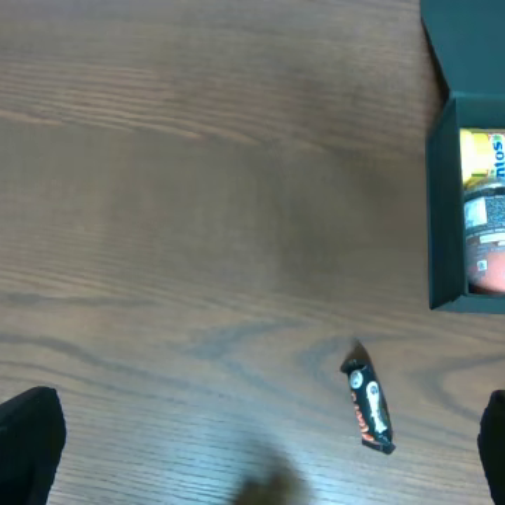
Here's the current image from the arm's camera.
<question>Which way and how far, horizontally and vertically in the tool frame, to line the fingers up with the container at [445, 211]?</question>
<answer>0.164 m to the right, then 0.077 m down</answer>
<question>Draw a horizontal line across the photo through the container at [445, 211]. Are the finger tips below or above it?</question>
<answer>below</answer>
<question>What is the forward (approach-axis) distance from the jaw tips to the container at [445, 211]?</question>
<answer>0.321 m</answer>
